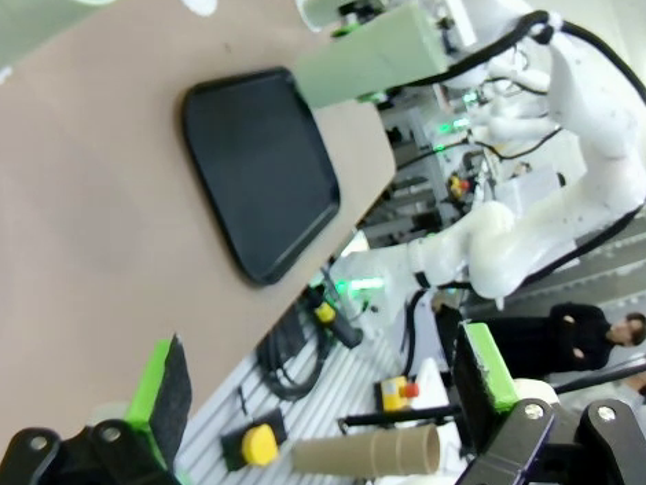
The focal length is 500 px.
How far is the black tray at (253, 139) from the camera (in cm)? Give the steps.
Real size ≈ 26.1 cm
Opposite edges: (227, 79), (300, 254)
Apparent size = √((300 − 227)² + (254 − 79)²) = 190 px
Distance from the camera = focal length × real size / apparent size = 500 × 26.1 / 190 = 68.7 cm
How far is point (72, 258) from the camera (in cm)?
39.0
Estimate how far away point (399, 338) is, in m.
1.313
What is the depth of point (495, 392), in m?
0.096
